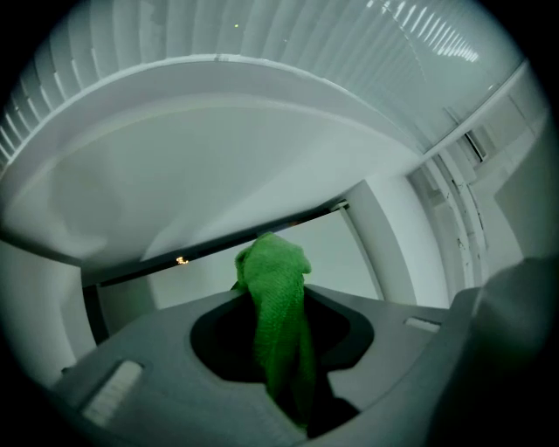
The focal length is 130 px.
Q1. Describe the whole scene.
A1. The view is a dim, round fisheye image with dark corners and a greenish tint. A grey gripper fills the bottom, with a crumpled green cloth at its middle. Behind it are smooth white surfaces, a ribbed pale area along the top, and a small orange glow on a dark strip.

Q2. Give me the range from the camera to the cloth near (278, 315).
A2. About 7.4 cm

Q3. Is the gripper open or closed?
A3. The fingers can't be seen clearly enough to tell whether the gripper is open or closed.

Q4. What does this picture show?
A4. A green cloth is bunched up at a dark opening in a grey gripper, with pale, curved-looking surfaces behind it in a wide-angle view.

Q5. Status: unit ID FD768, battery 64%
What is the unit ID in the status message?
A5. The unit ID is FD768.

